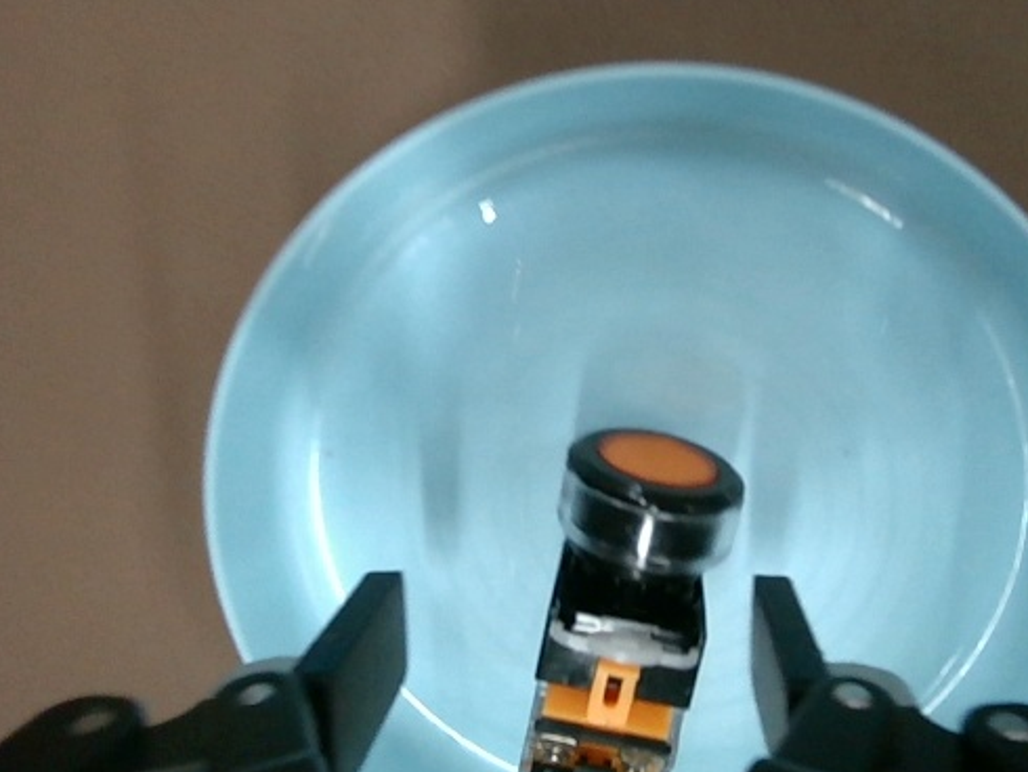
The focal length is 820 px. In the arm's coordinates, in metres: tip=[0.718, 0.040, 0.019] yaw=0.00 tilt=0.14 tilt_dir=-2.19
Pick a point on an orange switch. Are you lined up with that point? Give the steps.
Orange switch: at (626, 626)
Spot straight below the gripper: (576, 637)
Error right in the image: about 0.012 m
Error up in the image: about 0.014 m
Image right, in the arm's axes = (cos(yaw), sin(yaw)) = (cos(0.00), sin(0.00)) = (1.000, 0.000)
Image up, in the arm's axes = (-sin(yaw), cos(yaw)) = (0.000, 1.000)
Move = error right * image right + error up * image up = 0.012 * (1.000, 0.000) + 0.014 * (0.000, 1.000) = (0.012, 0.014) m
Goal = tip + move = (0.718, 0.040) + (0.012, 0.014) = (0.730, 0.054) m
Length of the move = sqrt(0.012^2 + 0.014^2) = 0.018 m
Lined up (within 0.02 m)? 0.018 < 0.02, so yes
